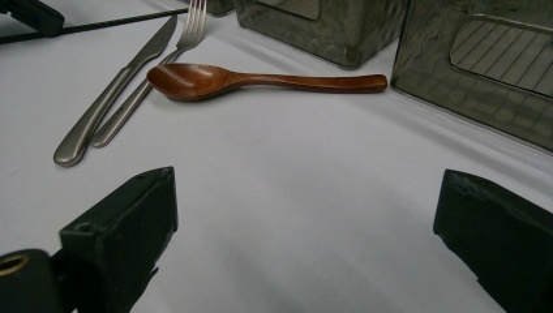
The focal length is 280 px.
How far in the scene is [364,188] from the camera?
15.5 centimetres

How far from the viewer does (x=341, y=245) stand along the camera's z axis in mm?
136

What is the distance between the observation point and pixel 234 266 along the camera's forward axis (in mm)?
134

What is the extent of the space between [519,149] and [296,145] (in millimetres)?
129

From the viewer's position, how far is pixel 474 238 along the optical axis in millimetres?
76

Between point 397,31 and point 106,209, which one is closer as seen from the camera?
point 106,209

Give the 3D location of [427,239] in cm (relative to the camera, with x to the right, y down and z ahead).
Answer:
(7.1, 3.9, 13.3)

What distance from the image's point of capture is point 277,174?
0.168 m

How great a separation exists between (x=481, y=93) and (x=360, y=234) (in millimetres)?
114

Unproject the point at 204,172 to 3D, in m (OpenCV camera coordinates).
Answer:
(-0.044, 0.010, 0.174)

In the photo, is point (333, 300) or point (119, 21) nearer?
point (333, 300)

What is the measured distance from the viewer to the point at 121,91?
23.9 centimetres

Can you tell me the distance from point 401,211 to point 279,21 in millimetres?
192

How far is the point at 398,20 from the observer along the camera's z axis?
9.30 inches

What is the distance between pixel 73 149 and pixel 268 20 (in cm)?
19.1

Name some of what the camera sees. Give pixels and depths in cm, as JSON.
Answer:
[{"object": "knife", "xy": [111, 98], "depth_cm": 22.9}, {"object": "spoon", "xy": [261, 80], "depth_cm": 21.5}]

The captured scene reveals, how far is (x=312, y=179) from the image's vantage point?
163mm

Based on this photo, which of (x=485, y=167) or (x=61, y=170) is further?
(x=61, y=170)
